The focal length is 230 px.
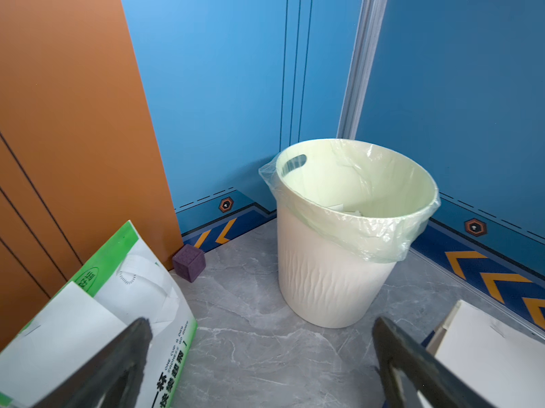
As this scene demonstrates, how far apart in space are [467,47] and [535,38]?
10.0cm

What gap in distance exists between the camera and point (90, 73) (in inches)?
13.23

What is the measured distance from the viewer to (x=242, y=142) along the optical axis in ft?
1.88

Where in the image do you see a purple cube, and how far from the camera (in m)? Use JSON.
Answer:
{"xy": [189, 262], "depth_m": 0.544}

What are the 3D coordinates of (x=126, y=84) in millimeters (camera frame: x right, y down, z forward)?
(-245, -188, 370)

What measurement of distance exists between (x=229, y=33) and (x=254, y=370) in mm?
605

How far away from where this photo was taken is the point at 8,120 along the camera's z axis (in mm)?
305

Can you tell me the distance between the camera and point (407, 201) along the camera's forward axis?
17.11 inches

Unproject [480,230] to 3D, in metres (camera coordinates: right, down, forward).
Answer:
(0.522, 0.062, 0.600)

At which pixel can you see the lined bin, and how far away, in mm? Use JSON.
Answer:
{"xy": [332, 269], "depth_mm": 377}

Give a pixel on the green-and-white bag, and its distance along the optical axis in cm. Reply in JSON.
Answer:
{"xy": [162, 339], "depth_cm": 35.8}

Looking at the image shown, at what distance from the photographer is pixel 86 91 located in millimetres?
343

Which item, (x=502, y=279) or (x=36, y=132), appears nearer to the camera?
(x=36, y=132)

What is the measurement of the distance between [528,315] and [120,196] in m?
0.96

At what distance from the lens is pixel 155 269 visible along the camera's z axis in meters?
0.33

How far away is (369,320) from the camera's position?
51.3 cm

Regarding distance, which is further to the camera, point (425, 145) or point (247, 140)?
point (425, 145)

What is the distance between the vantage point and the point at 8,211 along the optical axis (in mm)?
348

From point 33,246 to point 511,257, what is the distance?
1.01 metres

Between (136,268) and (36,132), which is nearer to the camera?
(136,268)
